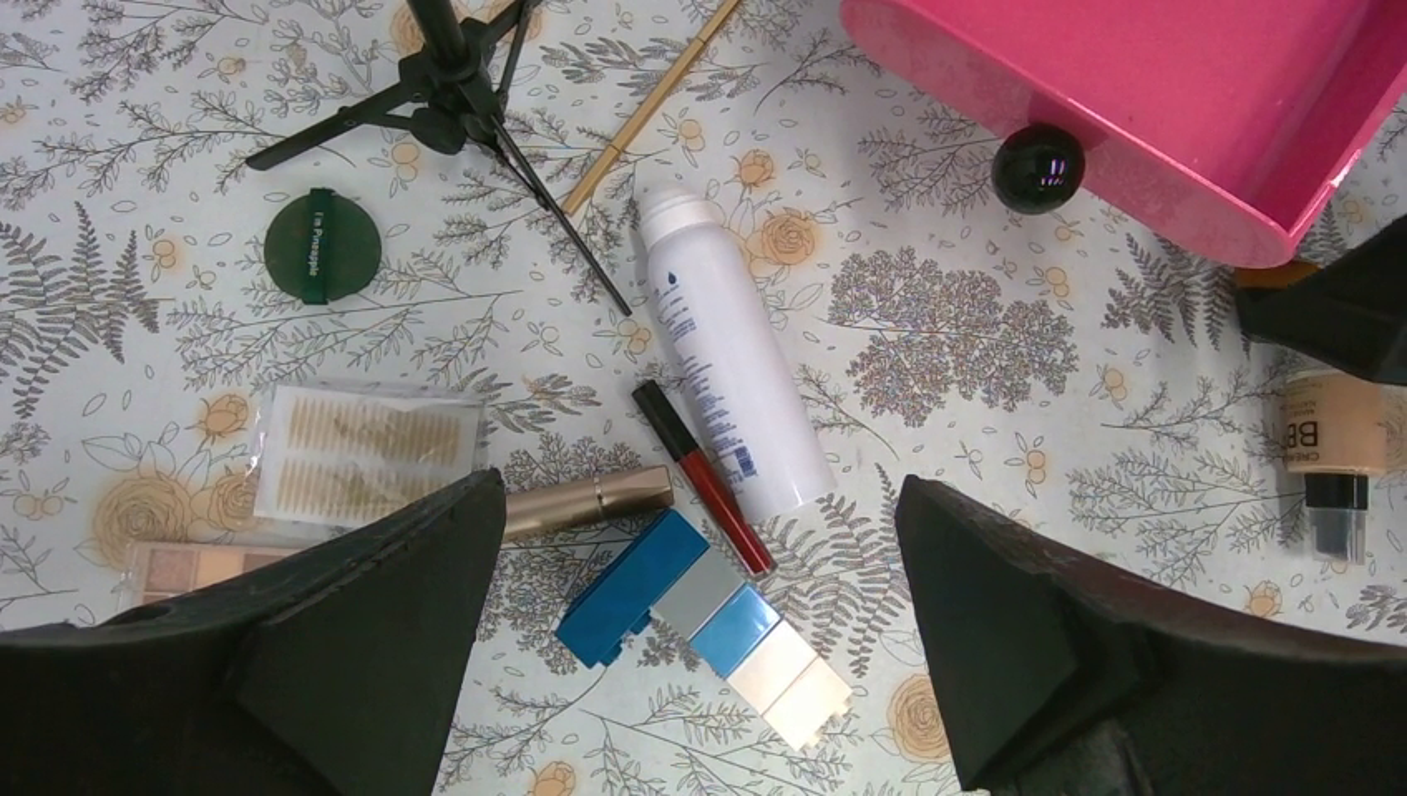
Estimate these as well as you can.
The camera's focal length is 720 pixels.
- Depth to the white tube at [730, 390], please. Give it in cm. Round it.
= 30
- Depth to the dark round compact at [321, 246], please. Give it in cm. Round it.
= 32
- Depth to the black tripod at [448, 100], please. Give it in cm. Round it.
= 28
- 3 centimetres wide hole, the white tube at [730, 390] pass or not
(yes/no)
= No
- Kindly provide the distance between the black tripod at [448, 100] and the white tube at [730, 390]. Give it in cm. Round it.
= 16
